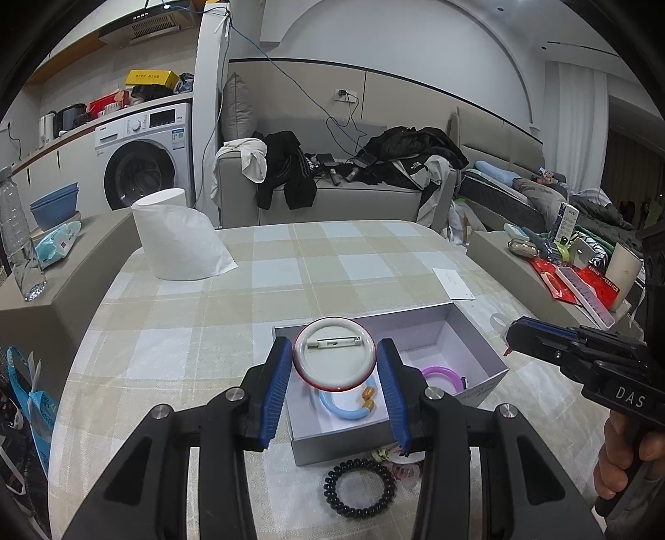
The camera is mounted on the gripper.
Camera distance of the white paper roll in cm?
32 cm
how about the open grey box at x=478, y=345, is it farther than 9 cm from the camera
yep
Find the checked table. Give the pixel, then the depth in cm.
x=291, y=266, 39 cm
Need the farther of the spot at pixel x=218, y=173 and the spot at pixel x=483, y=166 from the camera.
the spot at pixel x=483, y=166
